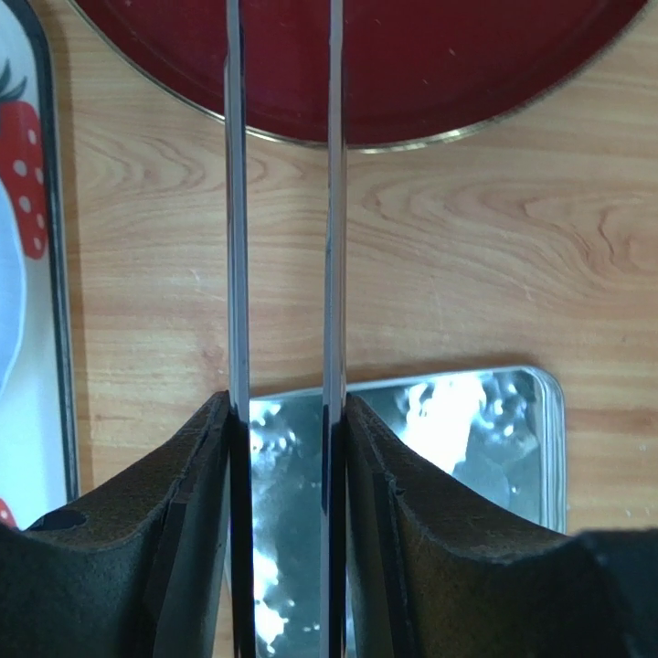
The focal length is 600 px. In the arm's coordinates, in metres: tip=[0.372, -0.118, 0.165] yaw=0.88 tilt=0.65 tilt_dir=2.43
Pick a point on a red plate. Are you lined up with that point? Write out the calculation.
Red plate: at (454, 60)
Spot straight below the gripper: (285, 304)
Gap right in the image ≈ 0.075 m
Gap up in the image ≈ 0.114 m
Image right, in the arm's axes = (cos(yaw), sin(yaw)) = (cos(0.88), sin(0.88)) = (0.637, 0.771)
Image up, in the arm's axes = (-sin(yaw), cos(yaw)) = (-0.771, 0.637)
Move = gap right × image right + gap up × image up = 0.075 × (0.637, 0.771) + 0.114 × (-0.771, 0.637) = (-0.040, 0.130) m
Target = tip + move = (0.372, -0.118) + (-0.040, 0.130) = (0.332, 0.012) m
Length of the move = √((-0.040)² + 0.130²) = 0.136 m
Lined up (within 0.02 m)? 0.136 ≥ 0.02, so no
